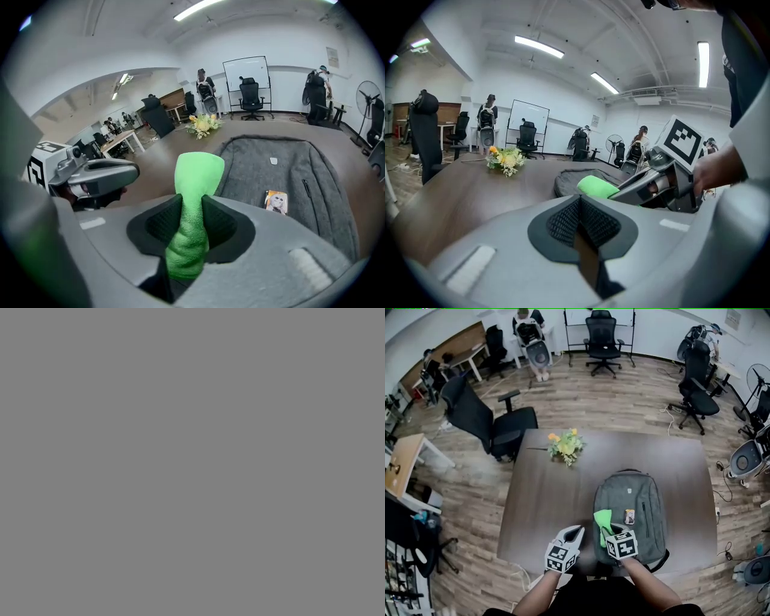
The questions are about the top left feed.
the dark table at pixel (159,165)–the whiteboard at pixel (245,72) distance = 118.0 inches
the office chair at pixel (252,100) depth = 77.7 inches
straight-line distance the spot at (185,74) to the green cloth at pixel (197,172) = 152.3 inches
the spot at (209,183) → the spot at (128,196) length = 12.2 inches
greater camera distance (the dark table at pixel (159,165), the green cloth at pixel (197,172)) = the dark table
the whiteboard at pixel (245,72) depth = 69.6 inches
